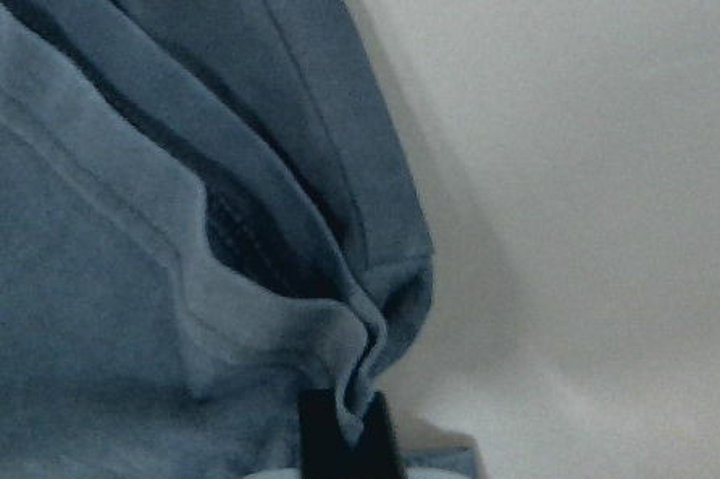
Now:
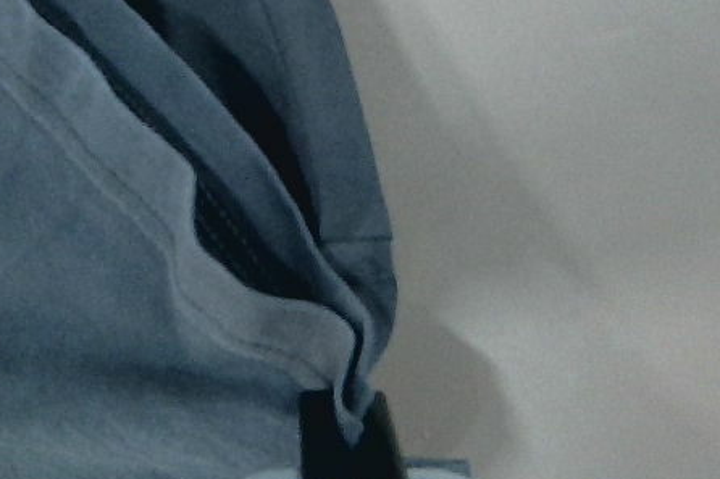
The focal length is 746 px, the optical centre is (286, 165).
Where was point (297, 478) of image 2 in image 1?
on the gripper
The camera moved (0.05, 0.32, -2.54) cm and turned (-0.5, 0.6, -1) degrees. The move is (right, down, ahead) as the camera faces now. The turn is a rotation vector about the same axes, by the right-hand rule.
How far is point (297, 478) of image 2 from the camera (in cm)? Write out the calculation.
Same point in image 1: it moves with the camera, so can't triangulate
Depth by eye ≈ 11.3 cm
